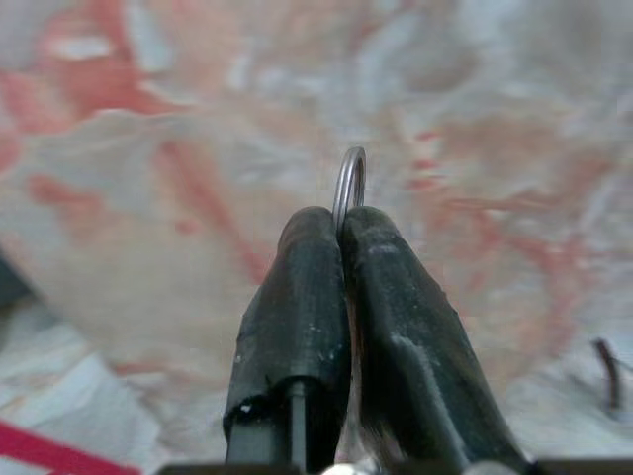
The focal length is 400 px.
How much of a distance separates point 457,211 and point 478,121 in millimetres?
80

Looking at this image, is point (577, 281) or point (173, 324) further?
point (577, 281)

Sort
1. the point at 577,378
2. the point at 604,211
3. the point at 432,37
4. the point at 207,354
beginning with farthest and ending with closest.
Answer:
the point at 577,378 → the point at 604,211 → the point at 207,354 → the point at 432,37

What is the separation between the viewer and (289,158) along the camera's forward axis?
0.27 m

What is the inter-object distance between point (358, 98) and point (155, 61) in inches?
4.98

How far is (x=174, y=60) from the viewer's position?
0.708 ft

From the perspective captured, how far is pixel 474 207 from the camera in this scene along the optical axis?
1.169 ft

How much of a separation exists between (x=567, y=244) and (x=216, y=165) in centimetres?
39.6

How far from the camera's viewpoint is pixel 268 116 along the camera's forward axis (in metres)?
0.25

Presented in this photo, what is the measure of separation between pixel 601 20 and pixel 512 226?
181mm

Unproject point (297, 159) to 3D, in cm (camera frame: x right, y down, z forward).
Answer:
(-1.2, -5.0, 27.2)

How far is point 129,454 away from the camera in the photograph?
0.91 metres

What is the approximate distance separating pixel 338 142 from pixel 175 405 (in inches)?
10.49

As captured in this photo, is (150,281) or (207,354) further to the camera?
(207,354)

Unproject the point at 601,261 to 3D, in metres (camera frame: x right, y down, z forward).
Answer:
(0.355, 0.035, 0.487)

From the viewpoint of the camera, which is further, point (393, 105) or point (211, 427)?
point (211, 427)

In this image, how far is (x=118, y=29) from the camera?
200 millimetres

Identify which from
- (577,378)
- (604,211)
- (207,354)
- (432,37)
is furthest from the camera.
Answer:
(577,378)

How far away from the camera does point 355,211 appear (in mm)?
90

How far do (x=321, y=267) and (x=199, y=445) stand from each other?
0.40 metres

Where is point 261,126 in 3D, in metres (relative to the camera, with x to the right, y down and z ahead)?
(-0.034, -0.068, 0.252)

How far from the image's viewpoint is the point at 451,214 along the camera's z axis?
35.1 cm

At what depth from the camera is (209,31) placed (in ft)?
0.70
